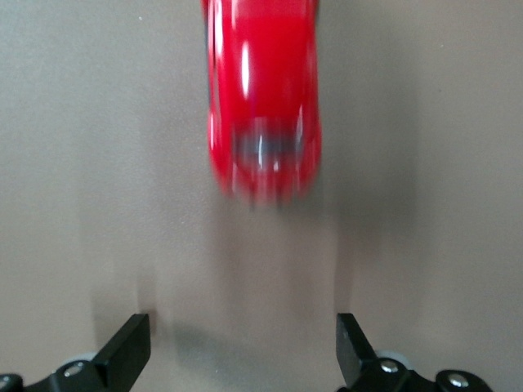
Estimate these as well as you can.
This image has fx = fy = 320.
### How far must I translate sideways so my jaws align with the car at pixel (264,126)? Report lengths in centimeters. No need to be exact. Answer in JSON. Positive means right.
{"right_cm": 1}

